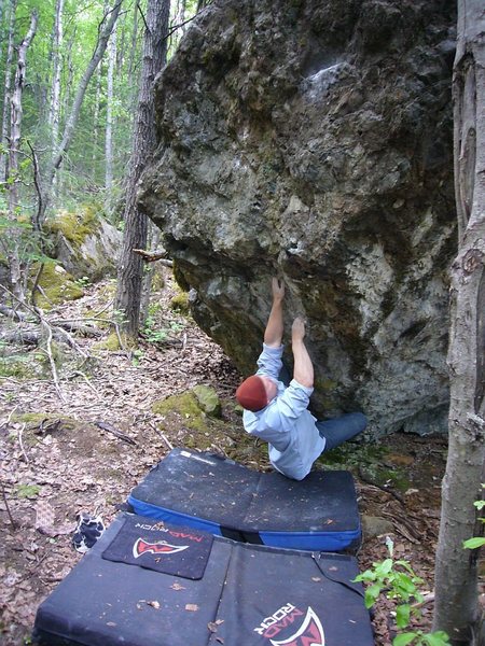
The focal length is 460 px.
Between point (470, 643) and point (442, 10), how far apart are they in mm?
3453

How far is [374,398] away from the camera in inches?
169

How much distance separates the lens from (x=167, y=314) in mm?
8430

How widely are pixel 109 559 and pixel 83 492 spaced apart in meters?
1.03

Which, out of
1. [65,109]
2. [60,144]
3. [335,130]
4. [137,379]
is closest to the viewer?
[335,130]

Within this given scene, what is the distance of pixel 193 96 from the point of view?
3949mm

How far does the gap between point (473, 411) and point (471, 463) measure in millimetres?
234

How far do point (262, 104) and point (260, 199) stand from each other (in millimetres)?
690

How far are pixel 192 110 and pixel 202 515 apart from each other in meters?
3.33

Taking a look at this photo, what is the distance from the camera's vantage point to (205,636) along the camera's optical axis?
7.70 feet

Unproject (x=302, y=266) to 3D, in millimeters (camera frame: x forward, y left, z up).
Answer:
(3428, -445, 421)

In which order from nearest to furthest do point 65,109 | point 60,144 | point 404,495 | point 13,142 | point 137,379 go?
point 404,495 < point 137,379 < point 13,142 < point 60,144 < point 65,109

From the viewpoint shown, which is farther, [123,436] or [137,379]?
[137,379]

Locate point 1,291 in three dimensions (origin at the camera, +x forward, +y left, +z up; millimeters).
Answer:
(8578, 4486, 592)

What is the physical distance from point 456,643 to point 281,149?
318 centimetres

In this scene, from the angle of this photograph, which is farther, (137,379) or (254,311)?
(137,379)

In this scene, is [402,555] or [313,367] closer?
[402,555]

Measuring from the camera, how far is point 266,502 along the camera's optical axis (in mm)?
3611

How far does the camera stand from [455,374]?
216cm

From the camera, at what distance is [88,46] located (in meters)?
24.2

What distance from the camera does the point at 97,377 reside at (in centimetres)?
586

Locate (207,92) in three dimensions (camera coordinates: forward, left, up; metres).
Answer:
(3.87, 0.29, 1.94)

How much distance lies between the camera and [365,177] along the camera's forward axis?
2.99m
